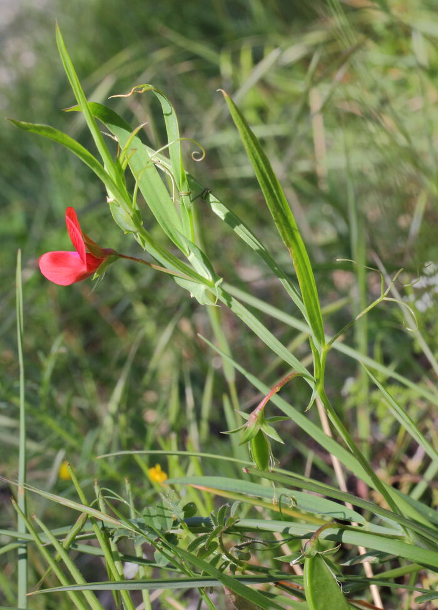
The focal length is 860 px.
How wide do my fingers need to spread to hold the red flower at 74,260? No need to be exact. Write numbers in words.
Answer:
One centimetre.
Actual length of the lanceolate leaf at 282,219, please. No need to be exact. Write numbers in words.
Answer:
Five centimetres.
In this picture, how far from the camera is the lanceolate leaf at 282,219? No need to be exact. Write numbers in words.
Answer:
Sixteen centimetres.
